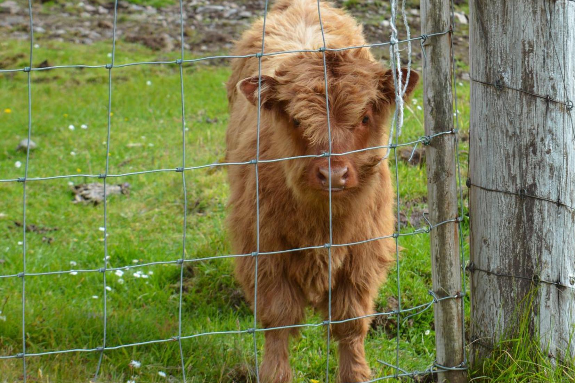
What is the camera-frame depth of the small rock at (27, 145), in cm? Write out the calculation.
Edge pixels: (17, 144), (36, 146)
Real size across the line of sight ~ 22.6 cm
Size in pixels = sqrt((36 - 17)**2 + (146 - 144)**2) = 19 px
Focal length ~ 1380 px
Depth = focal length * real size / size in pixels = 1380 * 22.6 / 19 = 1641.5 cm
